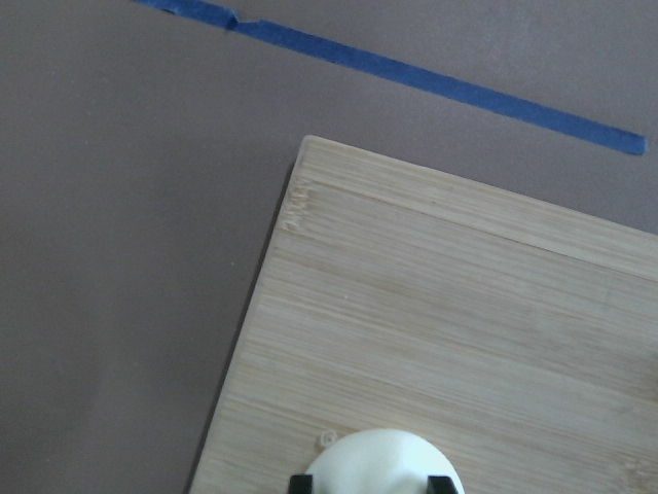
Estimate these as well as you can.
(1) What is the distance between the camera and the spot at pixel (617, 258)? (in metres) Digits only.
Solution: 0.193
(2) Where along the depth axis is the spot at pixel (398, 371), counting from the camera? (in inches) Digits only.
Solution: 7.2
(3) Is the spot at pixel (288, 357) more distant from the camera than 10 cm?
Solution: Yep.
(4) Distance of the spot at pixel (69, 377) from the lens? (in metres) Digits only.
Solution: 0.194
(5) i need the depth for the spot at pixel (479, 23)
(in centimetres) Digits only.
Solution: 22.1
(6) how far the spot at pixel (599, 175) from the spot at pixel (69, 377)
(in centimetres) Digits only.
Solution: 24.3
